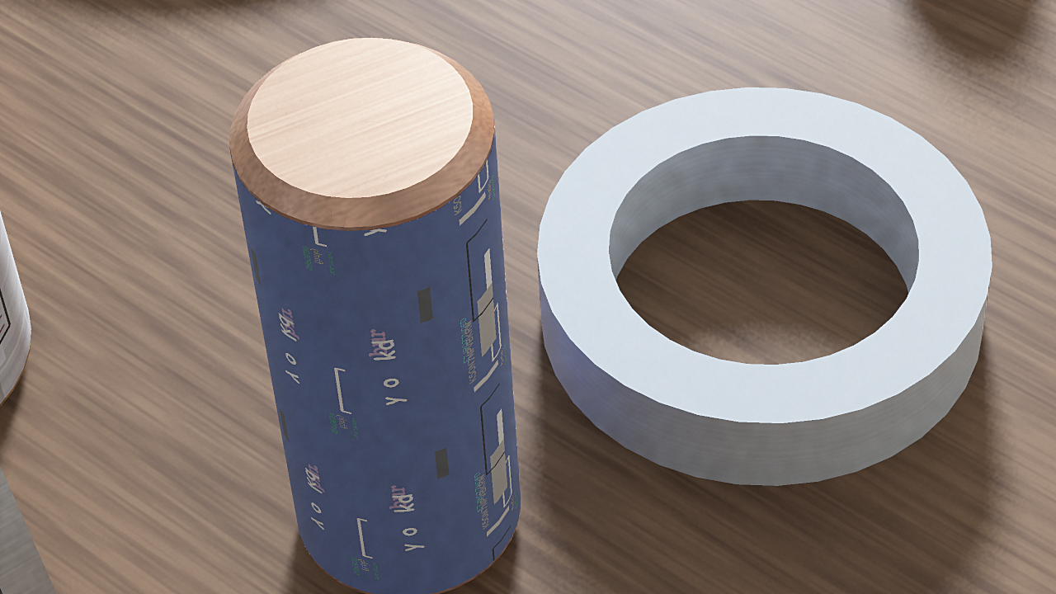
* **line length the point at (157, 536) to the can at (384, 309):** 125 mm
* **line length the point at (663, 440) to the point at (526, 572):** 46 mm
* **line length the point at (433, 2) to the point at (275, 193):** 239 mm
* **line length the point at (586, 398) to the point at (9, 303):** 142 mm
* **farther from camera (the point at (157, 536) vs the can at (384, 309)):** the point at (157, 536)
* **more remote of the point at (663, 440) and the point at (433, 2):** the point at (433, 2)
